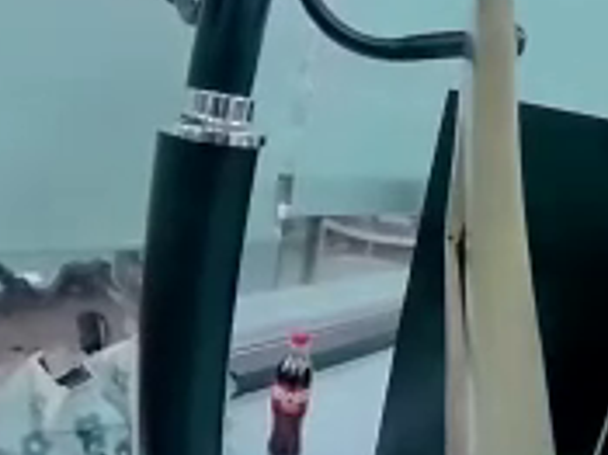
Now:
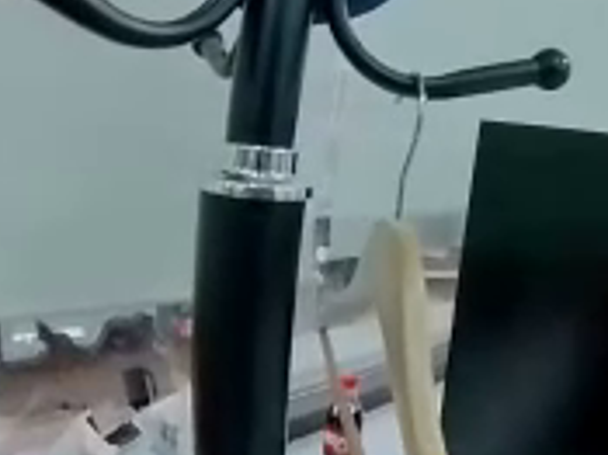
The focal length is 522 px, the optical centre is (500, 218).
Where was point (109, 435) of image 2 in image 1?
[60, 378]
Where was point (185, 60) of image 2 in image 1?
[151, 8]
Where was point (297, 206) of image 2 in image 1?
[250, 153]
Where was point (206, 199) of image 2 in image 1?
[163, 141]
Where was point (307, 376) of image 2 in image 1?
[261, 332]
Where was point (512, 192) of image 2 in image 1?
hidden
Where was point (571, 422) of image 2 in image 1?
hidden
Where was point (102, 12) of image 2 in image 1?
out of view
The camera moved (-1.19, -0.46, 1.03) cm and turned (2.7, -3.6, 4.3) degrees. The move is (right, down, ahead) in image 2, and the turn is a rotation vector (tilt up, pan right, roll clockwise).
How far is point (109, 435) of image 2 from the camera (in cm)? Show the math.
Same point in image 1: (60, 378)
Lens distortion: too large to triangulate
Depth by eye ≈ 56.5 cm
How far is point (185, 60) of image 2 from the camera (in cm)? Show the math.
Same point in image 1: (151, 8)
Lens distortion: too large to triangulate
Depth by eye ≈ 57.9 cm
